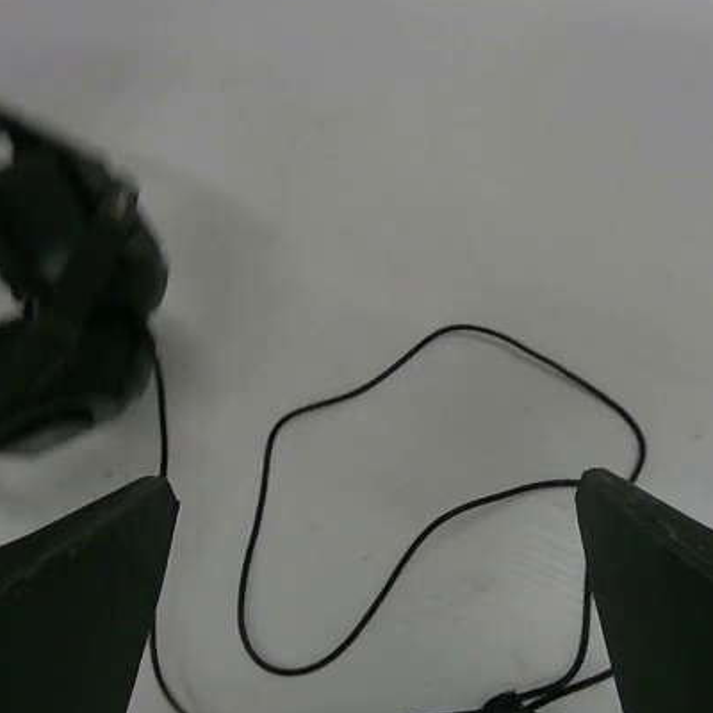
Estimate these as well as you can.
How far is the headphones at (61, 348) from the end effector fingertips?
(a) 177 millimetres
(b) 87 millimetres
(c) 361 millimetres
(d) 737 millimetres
a
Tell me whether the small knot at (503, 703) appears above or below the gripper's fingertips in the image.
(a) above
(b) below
b
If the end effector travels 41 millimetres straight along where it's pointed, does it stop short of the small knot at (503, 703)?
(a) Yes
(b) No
b
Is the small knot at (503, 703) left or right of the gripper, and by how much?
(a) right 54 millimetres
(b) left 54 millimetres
a
